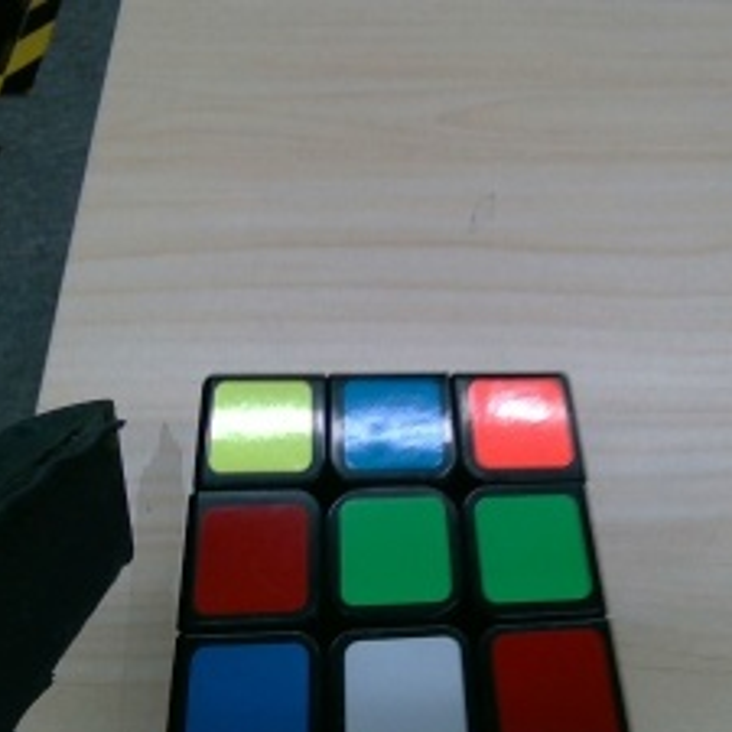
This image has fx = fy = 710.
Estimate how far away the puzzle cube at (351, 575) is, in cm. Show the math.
Actual size ≈ 5.5 cm
Opposite edges: (182, 577), (598, 574)
Size in pixels = √((598 − 182)² + (577 − 574)²) = 416 px
Distance = focal length × actual size ÷ size in pixels = 710 × 5.5 ÷ 416 = 9.4 cm
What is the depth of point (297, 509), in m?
0.097
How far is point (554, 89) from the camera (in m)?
0.229
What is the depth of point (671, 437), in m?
0.170
